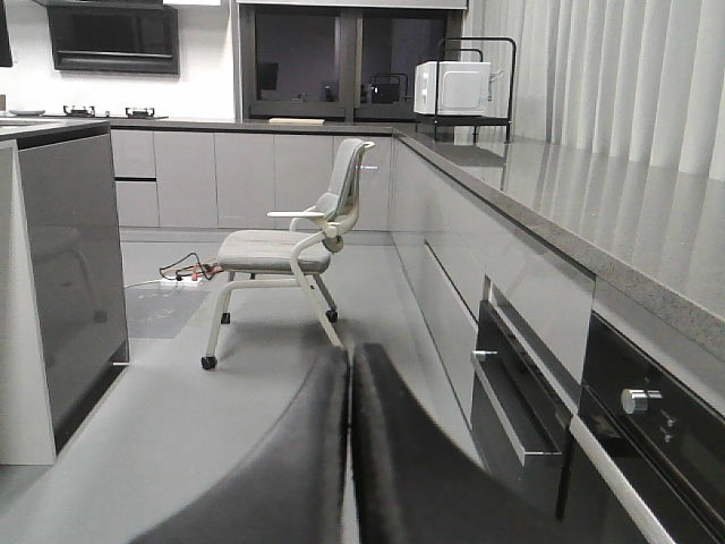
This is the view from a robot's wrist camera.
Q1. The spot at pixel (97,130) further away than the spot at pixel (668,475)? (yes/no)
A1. Yes.

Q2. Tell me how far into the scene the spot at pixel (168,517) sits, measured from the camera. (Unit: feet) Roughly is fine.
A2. 5

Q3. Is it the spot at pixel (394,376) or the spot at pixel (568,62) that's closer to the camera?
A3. spot at pixel (394,376)

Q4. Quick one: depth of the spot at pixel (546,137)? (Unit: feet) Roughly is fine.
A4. 9

